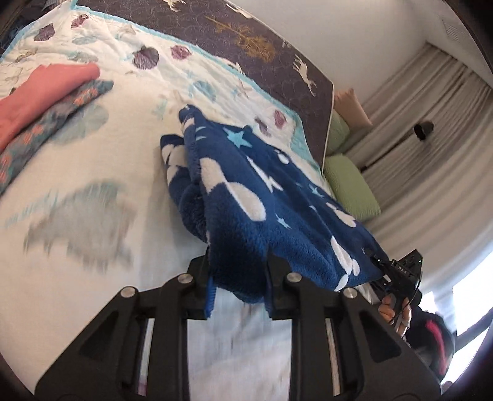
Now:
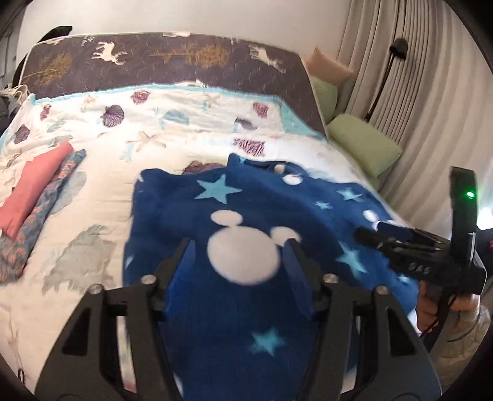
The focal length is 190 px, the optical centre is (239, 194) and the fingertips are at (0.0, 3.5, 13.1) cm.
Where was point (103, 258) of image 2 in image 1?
[119, 228]
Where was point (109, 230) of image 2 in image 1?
[129, 193]
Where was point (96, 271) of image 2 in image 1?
[109, 242]
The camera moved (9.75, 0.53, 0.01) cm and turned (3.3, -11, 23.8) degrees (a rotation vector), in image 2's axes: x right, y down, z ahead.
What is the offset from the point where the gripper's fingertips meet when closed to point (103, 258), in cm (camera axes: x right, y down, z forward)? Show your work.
Same point in image 1: (119, 228)
Lens distortion: too large to triangulate
Depth ≈ 17.3 cm
Right of the camera ≈ -15.9 cm
Down from the camera ≈ 7.6 cm
From the fingertips = (right, down, depth) − fingertips = (-15.9, 7.6, 17.3) − (0.0, 3.5, 13.1) = (-15.9, 4.1, 4.2) cm
Is that point where the fingertips would close? no
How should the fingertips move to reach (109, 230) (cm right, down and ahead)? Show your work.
Same point in image 1: (129, 193)
Lens distortion: too large to triangulate
Depth ≈ 20.4 cm
Right of the camera ≈ -17.0 cm
Down from the camera ≈ 4.8 cm
From the fingertips = (right, down, depth) − fingertips = (-17.0, 4.8, 20.4) − (0.0, 3.5, 13.1) = (-17.0, 1.3, 7.3) cm
Is that point where the fingertips would close? no
